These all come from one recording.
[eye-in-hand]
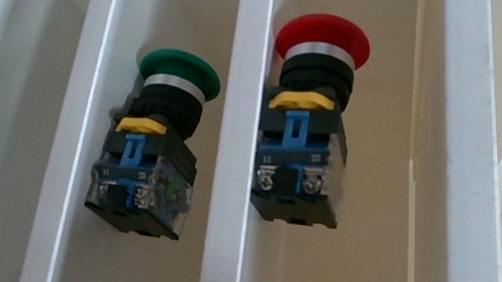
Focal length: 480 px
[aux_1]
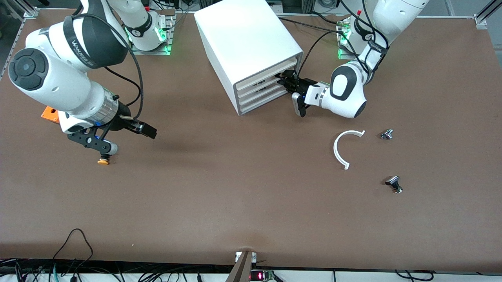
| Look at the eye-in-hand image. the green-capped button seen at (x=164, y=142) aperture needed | 4 centimeters |
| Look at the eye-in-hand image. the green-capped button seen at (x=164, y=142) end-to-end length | 8 centimeters |
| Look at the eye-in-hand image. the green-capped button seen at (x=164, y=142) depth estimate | 19 centimeters |
